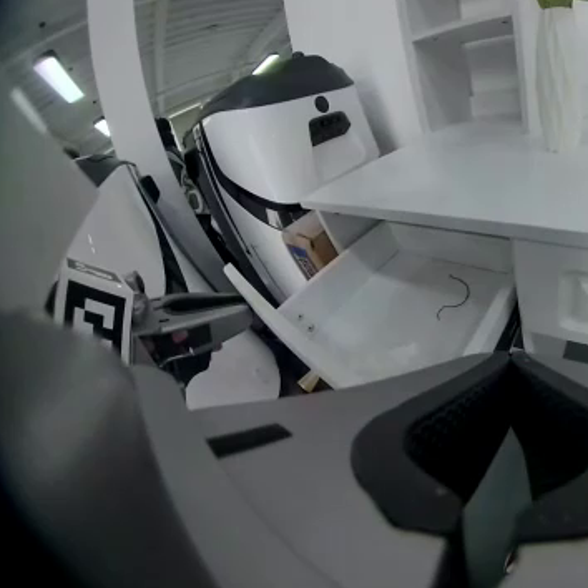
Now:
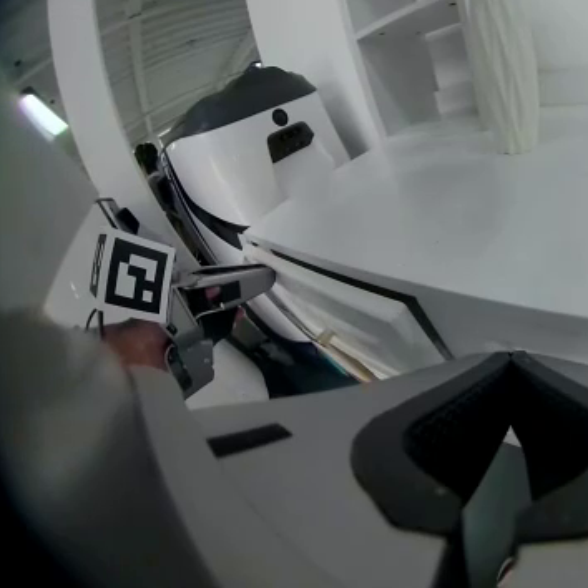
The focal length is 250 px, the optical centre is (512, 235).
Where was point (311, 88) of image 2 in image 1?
[349, 81]
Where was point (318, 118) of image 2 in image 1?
[353, 110]
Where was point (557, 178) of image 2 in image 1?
out of view
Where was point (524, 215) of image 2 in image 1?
[585, 190]
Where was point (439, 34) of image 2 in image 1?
[477, 44]
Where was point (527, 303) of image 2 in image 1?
out of view
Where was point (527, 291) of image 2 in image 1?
out of view
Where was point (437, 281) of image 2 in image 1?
[537, 224]
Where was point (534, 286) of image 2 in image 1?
out of view
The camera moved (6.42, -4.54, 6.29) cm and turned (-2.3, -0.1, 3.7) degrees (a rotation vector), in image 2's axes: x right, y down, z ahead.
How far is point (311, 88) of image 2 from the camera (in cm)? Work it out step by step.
In image 1: (349, 81)
Lens distortion: too large to triangulate
Estimated depth ≈ 63.8 cm
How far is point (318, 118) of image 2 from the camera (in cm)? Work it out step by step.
In image 1: (353, 110)
Lens distortion: too large to triangulate
Estimated depth ≈ 66.6 cm
